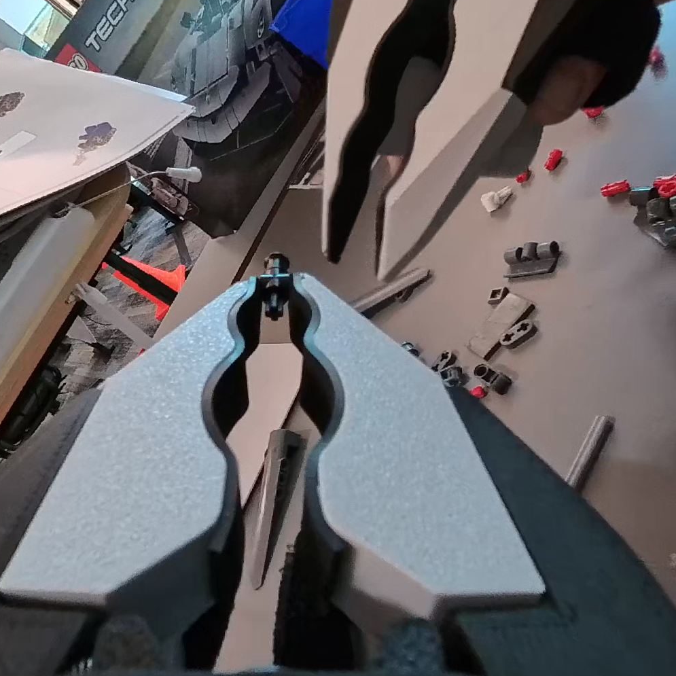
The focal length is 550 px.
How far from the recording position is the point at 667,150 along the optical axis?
25.2 cm

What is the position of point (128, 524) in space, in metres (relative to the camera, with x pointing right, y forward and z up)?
(-0.028, 0.068, -0.024)

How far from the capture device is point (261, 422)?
0.363 metres

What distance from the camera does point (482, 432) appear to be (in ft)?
0.291

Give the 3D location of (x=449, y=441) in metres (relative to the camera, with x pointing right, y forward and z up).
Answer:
(0.016, 0.086, -0.016)

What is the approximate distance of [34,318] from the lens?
0.955 feet

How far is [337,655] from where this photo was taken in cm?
22.4

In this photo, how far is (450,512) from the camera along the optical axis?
0.075 metres

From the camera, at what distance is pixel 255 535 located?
0.310 m

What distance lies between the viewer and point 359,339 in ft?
0.355

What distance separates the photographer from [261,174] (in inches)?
25.48
